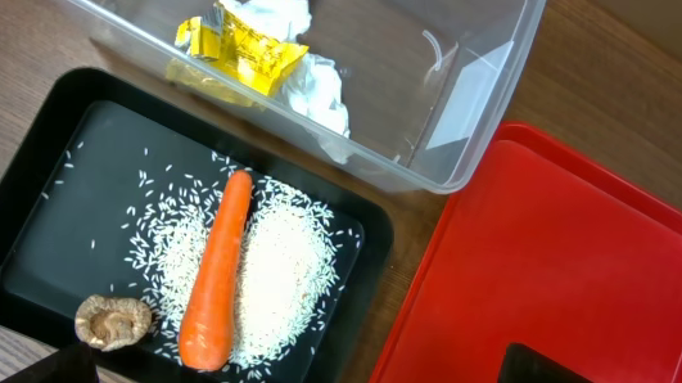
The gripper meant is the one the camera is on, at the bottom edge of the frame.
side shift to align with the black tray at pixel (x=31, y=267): Left by 20.4 centimetres.
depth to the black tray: 31.4 centimetres.
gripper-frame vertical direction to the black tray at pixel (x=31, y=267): Down.
